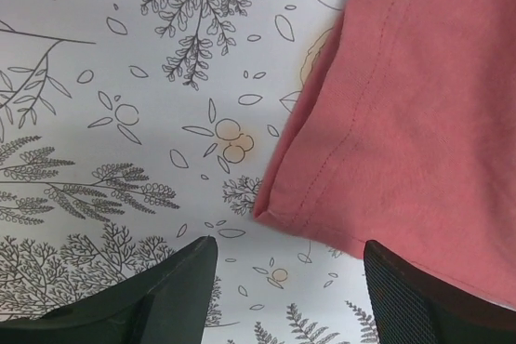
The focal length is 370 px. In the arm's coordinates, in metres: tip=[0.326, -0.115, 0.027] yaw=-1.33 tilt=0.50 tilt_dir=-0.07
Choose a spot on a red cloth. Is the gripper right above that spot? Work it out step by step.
Red cloth: at (437, 141)
Going straight down, the gripper lands at: (282, 232)
Error right in the image ≈ 0.066 m
Error up in the image ≈ 0.039 m
Image right, in the arm's axes = (cos(yaw), sin(yaw)) = (cos(-1.33), sin(-1.33)) = (0.238, -0.971)
Image up, in the arm's axes = (-sin(yaw), cos(yaw)) = (0.971, 0.238)
Move = error right × image right + error up × image up = 0.066 × (0.238, -0.971) + 0.039 × (0.971, 0.238) = (0.054, -0.055) m
New position = tip + move = (0.326, -0.115) + (0.054, -0.055) = (0.380, -0.170) m
Length of the move = √(0.054² + (-0.055)²) = 0.077 m
Lined up (within 0.02 m)? 0.077 ≥ 0.02, so no
